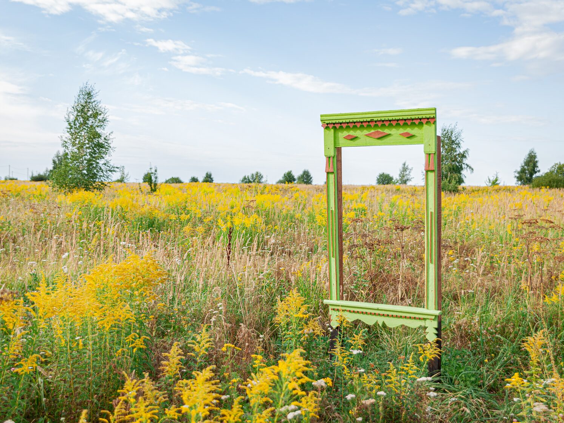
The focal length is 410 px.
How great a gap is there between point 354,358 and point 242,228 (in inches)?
149

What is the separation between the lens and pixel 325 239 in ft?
22.2

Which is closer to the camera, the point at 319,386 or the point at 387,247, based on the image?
the point at 319,386

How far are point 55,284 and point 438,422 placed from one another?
395 cm

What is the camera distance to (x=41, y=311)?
2443mm

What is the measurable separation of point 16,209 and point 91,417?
789 cm

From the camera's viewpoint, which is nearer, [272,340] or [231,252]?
[272,340]

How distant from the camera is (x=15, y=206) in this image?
9311 millimetres

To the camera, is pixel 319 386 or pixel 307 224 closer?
pixel 319 386

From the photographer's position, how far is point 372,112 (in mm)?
3358

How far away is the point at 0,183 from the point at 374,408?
23062mm

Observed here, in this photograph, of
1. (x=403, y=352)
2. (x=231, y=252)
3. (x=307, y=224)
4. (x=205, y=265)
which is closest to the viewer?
(x=403, y=352)

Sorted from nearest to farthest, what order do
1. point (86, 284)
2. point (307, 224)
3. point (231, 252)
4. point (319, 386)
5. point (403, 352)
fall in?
point (319, 386) < point (86, 284) < point (403, 352) < point (231, 252) < point (307, 224)

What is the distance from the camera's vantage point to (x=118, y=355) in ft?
8.56

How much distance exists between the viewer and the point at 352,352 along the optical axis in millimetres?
3296

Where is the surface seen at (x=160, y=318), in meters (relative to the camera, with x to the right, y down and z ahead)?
(-1.11, 0.98, 3.72)

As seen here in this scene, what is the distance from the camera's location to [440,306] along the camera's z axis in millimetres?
3334

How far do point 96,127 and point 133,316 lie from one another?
1437cm

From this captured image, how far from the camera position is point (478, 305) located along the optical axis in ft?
14.9

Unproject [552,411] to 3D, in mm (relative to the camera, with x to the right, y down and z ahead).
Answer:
(1505, 1115, 2260)

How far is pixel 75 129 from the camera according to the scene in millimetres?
14893

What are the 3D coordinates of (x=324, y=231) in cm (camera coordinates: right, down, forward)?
(76, 35, 716)

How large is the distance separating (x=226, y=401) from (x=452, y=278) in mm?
3565
